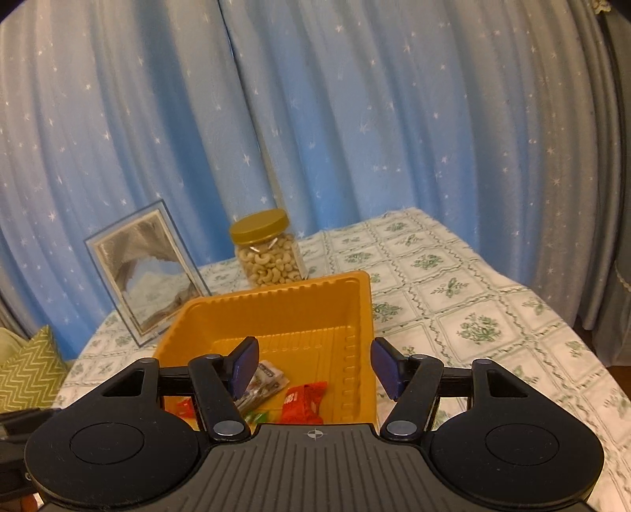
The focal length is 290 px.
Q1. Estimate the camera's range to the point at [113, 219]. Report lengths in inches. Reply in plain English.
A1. The distance between the lens and the point at [113, 219] is 27.6 in.

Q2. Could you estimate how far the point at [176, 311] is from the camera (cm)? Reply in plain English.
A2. The point at [176, 311] appears at a camera distance of 49.7 cm.

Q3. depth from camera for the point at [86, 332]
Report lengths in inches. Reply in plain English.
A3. The range from the camera to the point at [86, 332] is 36.2 in.

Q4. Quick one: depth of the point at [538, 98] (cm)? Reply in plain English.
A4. The estimated depth of the point at [538, 98] from the camera is 61.1 cm.

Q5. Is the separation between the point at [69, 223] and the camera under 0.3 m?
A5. Nope.

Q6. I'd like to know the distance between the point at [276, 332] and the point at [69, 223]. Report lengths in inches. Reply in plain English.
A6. The point at [69, 223] lies at a distance from the point at [276, 332] of about 32.1 in.

